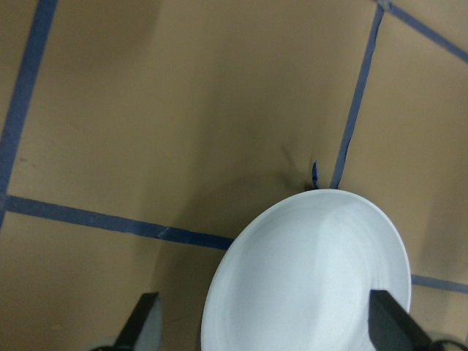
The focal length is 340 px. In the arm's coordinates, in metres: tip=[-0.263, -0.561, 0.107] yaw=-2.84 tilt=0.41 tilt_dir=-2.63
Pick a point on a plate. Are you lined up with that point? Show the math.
Plate: pixel (293, 281)
Where the gripper would land: (199, 250)
Error right in the image: about 0.081 m
Error up in the image: about -0.036 m
Image right, in the arm's axes = (cos(yaw), sin(yaw)) = (cos(-2.84), sin(-2.84)) = (-0.955, -0.297)
Image up, in the arm's axes = (-sin(yaw), cos(yaw)) = (0.297, -0.955)
Move = error right * image right + error up * image up = 0.081 * (-0.955, -0.297) + (-0.036) * (0.297, -0.955) = (-0.088, 0.010) m
Goal = tip + move = (-0.263, -0.561) + (-0.088, 0.010) = (-0.351, -0.551) m
Distance to move = sqrt((-0.088)^2 + 0.010^2) = 0.089 m
Lined up (within 0.02 m)? 0.089 >= 0.02, so no
